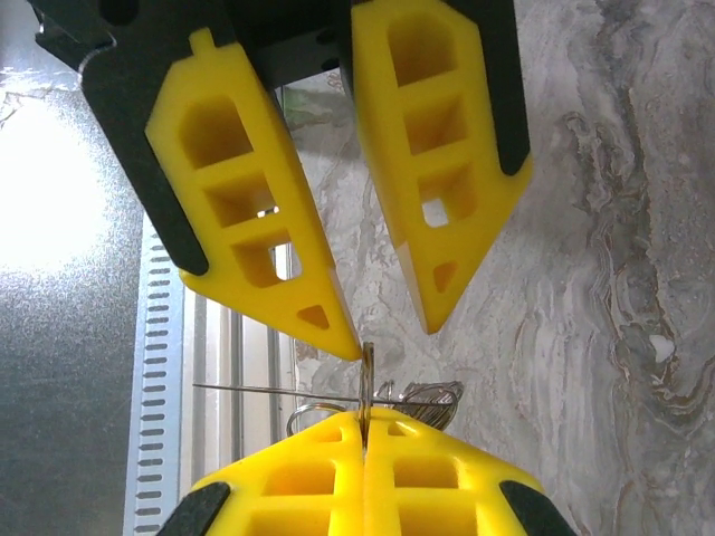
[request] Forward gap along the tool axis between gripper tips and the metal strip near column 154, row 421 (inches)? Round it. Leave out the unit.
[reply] 7
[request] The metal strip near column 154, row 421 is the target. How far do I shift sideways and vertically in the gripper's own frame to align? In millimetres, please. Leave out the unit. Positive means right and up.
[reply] -159, -179
